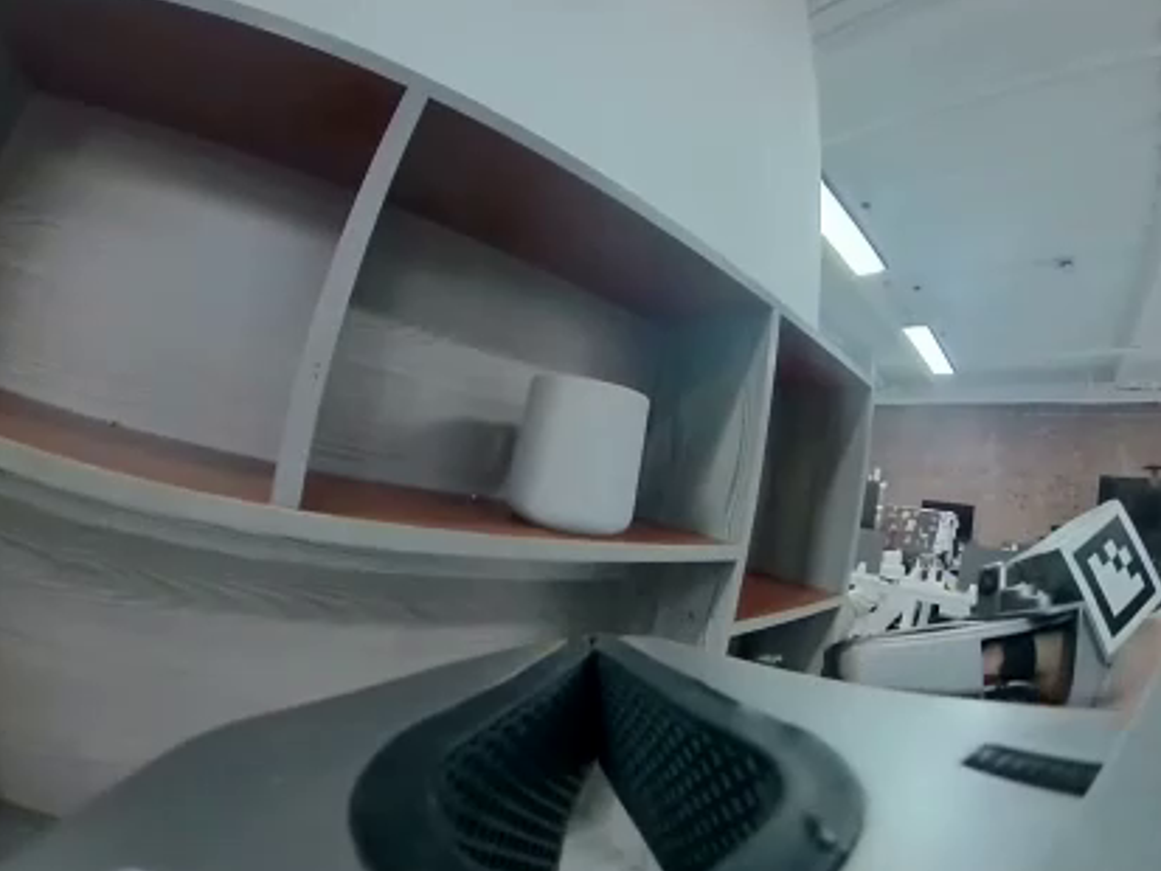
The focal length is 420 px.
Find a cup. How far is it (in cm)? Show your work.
Position in the image: (580, 450)
Opposite edges: (516, 443), (640, 467)
Span in pixels = sqrt((640 - 516)^2 + (467 - 443)^2) = 126 px
Real span: about 7.9 cm
Depth = focal length * real span / span in pixels = 420 * 7.9 / 126 = 26.3 cm
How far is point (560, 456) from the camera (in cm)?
24.7
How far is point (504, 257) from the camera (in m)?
0.340
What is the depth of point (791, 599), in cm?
42.6
